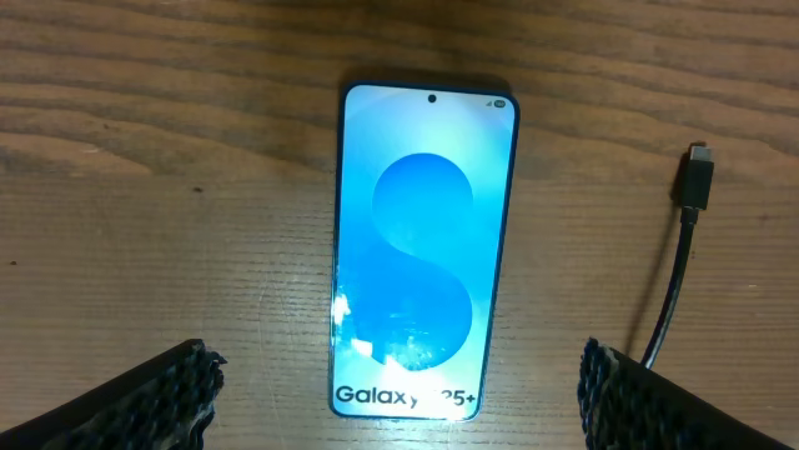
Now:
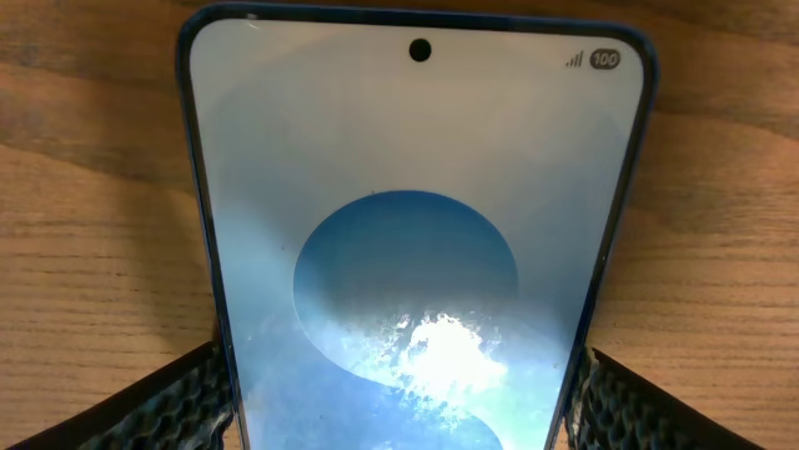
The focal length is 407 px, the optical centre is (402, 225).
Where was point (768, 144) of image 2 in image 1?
[554, 137]
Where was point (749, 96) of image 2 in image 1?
[541, 117]
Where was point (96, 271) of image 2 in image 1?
[254, 206]
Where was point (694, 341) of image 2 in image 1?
[549, 240]
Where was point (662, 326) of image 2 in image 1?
[530, 231]
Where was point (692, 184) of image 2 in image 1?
[527, 156]
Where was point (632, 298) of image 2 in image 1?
[512, 214]
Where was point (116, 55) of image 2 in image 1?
[283, 107]
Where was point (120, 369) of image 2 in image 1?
[255, 265]
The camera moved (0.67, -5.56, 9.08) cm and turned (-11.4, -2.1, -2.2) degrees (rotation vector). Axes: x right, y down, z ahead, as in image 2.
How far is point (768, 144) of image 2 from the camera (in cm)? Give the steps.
In image 1: (554, 137)
Lens distortion: small
Corrected for the turn = (554, 137) rotated by (11.4, 2.1, 2.2) degrees = (587, 52)
Shift in x = 587 - 768 = -181 px
Pixels from centre = 587 - 402 = 185 px
Depth = (focal length × move right - pixels from centre × move ahead) / shift = (407 × 0.67 - 185 × 9.08) / (-181) = (272.69 - 1679.8) / (-181) = -1407.11 / (-181) = 7.8 cm
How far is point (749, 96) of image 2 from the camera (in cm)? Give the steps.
In image 1: (541, 117)
Lens distortion: small
Corrected for the turn = (541, 117) rotated by (11.4, 2.1, 2.2) degrees = (575, 28)
Shift in x = 575 - 749 = -174 px
Pixels from centre = 575 - 402 = 173 px
Depth = (focal length × move right - pixels from centre × move ahead) / shift = (407 × 0.67 - 173 × 9.08) / (-174) = (272.69 - 1570.84) / (-174) = -1298.15 / (-174) = 7.5 cm
